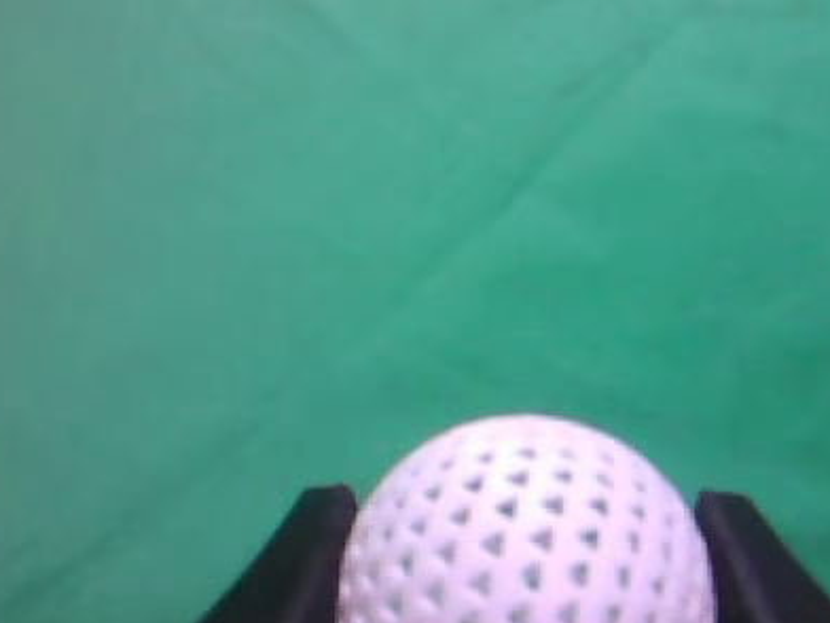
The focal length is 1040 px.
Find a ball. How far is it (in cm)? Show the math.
Pixel: (528, 617)
Opposite edges: (337, 617), (714, 617)
Span in pixels = 714 − 337 = 377 px
Actual span ≈ 3.5 cm
Depth = focal length × actual span / span in pixels = 1040 × 3.5 / 377 = 9.7 cm
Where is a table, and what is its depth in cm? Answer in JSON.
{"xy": [788, 149], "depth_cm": 29.1}
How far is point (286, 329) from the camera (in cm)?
27.3
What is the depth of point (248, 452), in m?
0.266
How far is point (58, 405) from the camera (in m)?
0.266
